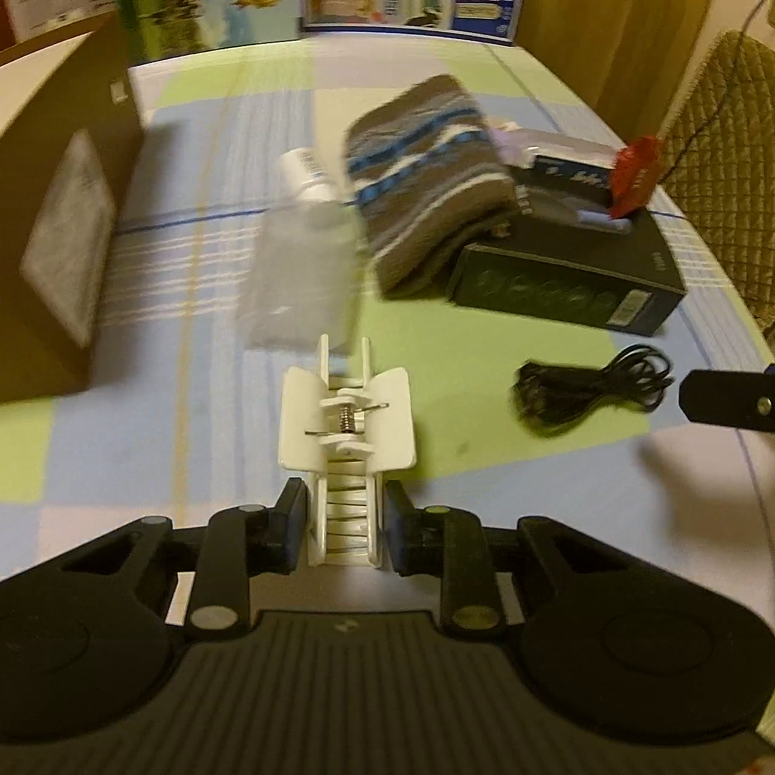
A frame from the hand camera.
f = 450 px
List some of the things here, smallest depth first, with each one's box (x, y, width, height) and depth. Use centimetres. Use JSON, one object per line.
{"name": "red wrapper", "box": [609, 136, 53, 83], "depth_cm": 18.3}
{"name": "black coiled cable", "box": [514, 345, 160, 81], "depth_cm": 18.6}
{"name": "black box", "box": [447, 168, 239, 168], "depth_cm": 18.6}
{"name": "striped cloth", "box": [346, 74, 170, 222], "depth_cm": 20.6}
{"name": "clear plastic bottle", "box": [237, 149, 123, 202], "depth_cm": 22.7}

